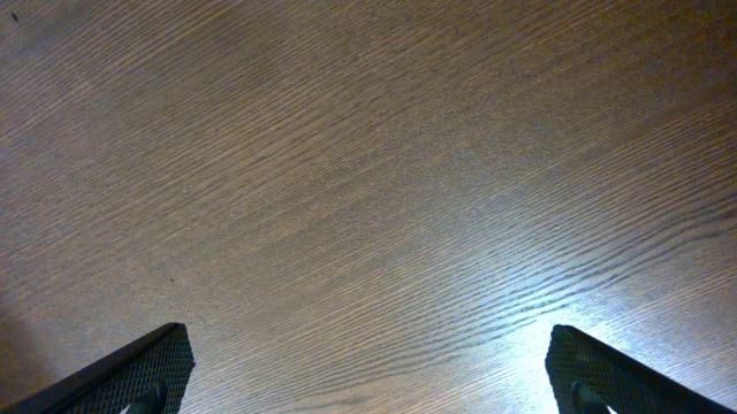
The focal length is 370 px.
In this image, the depth of the surface at (513,68) is roughly 224 mm.
Seen from the camera, the surface at (563,155) lies at a depth of 233 mm.
In the real scene, the surface at (719,296) and the surface at (314,211) are separated by 275 mm, point to point.
The distance of the surface at (182,385) from the surface at (143,368) is about 20 mm.
